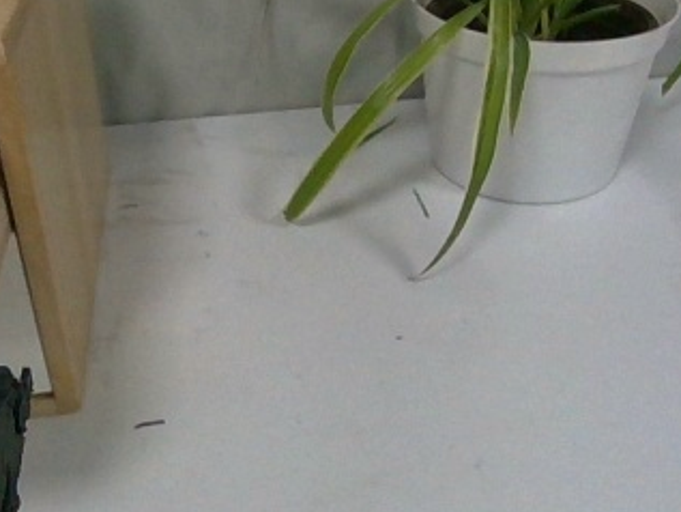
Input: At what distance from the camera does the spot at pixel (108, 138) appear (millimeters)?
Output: approximately 687 millimeters
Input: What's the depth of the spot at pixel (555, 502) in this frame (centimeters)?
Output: approximately 41.8 centimeters
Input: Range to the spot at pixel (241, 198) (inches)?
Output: approximately 24.4 inches
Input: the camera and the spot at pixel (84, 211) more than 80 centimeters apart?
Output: no
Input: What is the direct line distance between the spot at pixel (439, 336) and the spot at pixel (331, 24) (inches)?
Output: approximately 11.4 inches
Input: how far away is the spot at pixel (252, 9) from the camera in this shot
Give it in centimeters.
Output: approximately 65.2 centimeters
